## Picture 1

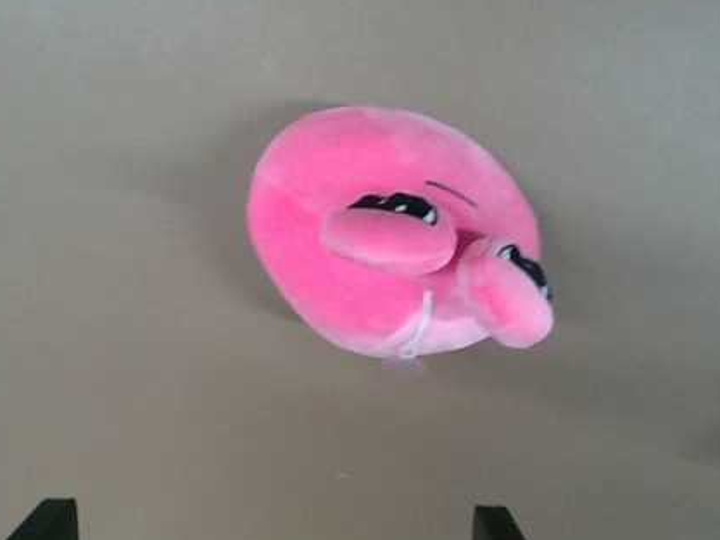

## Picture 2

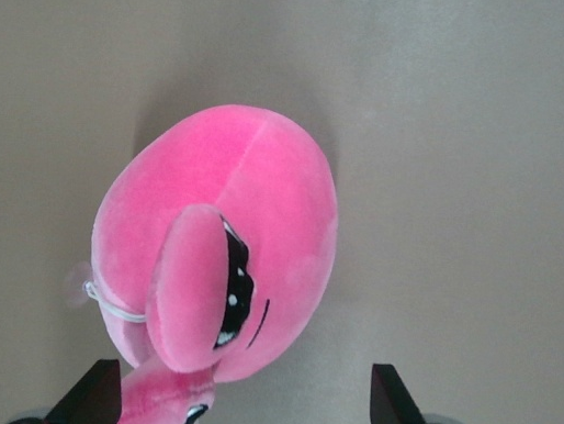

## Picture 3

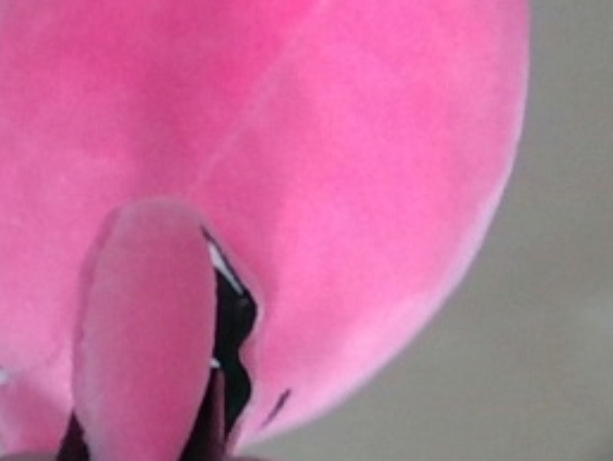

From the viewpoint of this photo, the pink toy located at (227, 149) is 19 centimeters away.
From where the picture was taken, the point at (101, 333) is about 15 centimeters away.
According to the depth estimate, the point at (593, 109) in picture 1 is 48 centimeters from the camera.
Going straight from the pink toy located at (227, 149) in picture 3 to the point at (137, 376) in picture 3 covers 6 centimeters.
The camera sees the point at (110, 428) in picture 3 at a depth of 14 centimeters.
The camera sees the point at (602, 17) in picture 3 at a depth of 56 centimeters.
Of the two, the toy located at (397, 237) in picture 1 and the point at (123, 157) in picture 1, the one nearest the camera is the toy located at (397, 237) in picture 1.
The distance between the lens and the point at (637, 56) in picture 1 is 47 centimeters.
